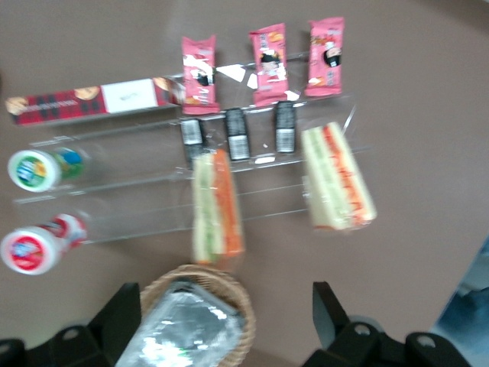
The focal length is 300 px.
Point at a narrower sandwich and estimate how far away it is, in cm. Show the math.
Location: (340, 200)
Opposite edges: (308, 186), (359, 170)
Size in the image = sqrt((359 - 308)^2 + (186 - 170)^2) = 53 px
Real size ≈ 6.4 cm
Distance from the camera = focal length * real size / size in the image = 300 * 6.4 / 53 = 36.2 cm
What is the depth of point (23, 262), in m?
0.342
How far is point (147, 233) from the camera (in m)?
0.579
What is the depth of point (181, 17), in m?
0.515
